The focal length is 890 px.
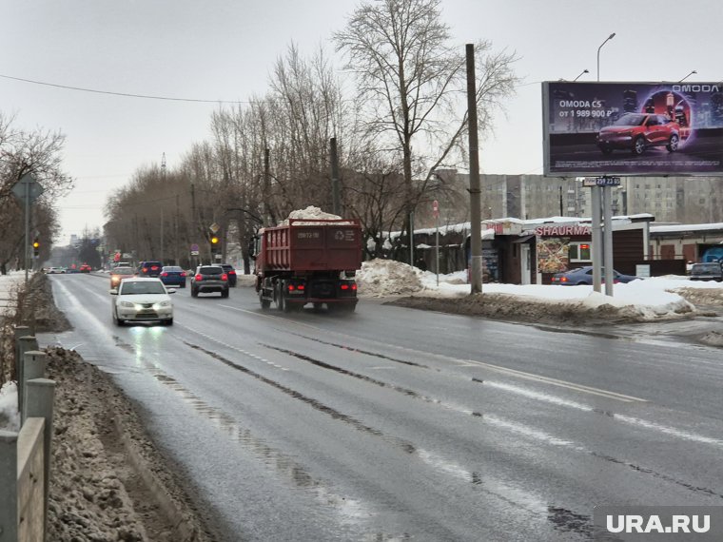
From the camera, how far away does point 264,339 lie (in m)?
20.4

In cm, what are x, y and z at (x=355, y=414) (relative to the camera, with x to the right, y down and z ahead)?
(-7, 163, 1016)

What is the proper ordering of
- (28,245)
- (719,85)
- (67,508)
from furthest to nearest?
1. (719,85)
2. (28,245)
3. (67,508)

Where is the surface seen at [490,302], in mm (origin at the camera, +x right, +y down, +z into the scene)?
(4253, 1052, 29453)

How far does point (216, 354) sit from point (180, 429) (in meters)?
7.93

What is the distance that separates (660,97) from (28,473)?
26.4 metres

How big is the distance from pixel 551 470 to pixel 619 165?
21.1 metres

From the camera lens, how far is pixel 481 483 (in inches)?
270

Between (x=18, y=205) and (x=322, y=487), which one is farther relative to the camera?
(x=18, y=205)

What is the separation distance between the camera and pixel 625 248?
178 ft

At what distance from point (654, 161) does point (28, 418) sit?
25.5m

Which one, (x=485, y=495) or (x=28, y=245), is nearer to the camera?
(x=485, y=495)

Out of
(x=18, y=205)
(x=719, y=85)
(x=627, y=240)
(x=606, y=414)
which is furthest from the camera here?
(x=627, y=240)

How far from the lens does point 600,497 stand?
6.32 m

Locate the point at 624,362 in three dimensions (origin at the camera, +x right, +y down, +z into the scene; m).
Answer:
(4.44, 1.55, 15.07)

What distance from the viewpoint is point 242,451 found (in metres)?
8.25

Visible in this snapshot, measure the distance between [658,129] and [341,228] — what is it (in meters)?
11.1

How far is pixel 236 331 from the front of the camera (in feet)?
75.6

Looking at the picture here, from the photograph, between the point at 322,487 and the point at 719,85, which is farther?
the point at 719,85

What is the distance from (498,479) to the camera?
697 centimetres

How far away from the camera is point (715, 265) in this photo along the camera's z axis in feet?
171

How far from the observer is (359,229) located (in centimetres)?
3184

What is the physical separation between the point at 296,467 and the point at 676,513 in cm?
310
